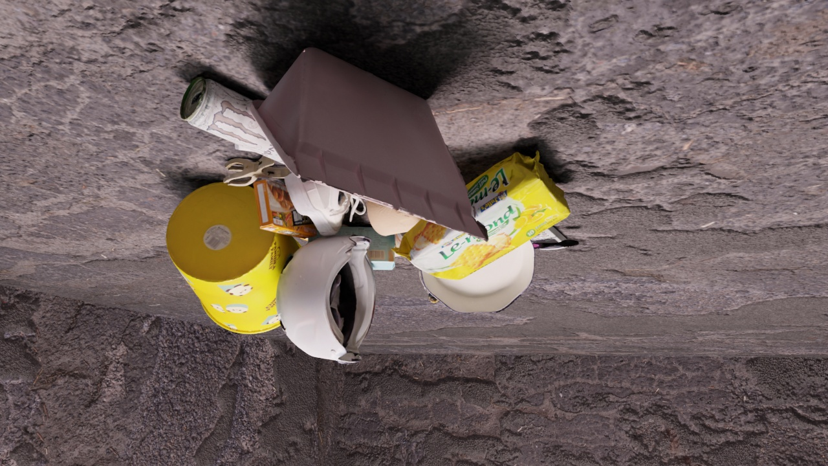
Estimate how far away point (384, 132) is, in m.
0.578
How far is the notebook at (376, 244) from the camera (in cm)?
130.2
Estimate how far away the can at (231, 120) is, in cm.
73.3
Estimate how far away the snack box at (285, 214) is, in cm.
97.2
